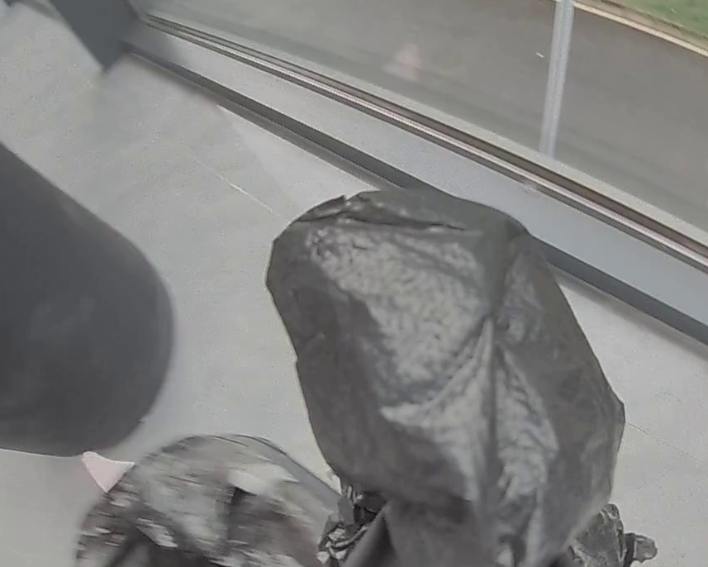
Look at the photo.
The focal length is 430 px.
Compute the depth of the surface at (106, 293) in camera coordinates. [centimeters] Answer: 46.5 cm
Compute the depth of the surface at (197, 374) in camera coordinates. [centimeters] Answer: 57.0 cm
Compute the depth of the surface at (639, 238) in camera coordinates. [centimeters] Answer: 41.4 cm
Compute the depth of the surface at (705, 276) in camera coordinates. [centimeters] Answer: 36.9 cm
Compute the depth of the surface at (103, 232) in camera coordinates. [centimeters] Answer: 51.0 cm
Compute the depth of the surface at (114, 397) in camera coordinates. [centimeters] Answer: 48.6 cm
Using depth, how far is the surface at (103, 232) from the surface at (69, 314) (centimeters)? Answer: 13.6 cm
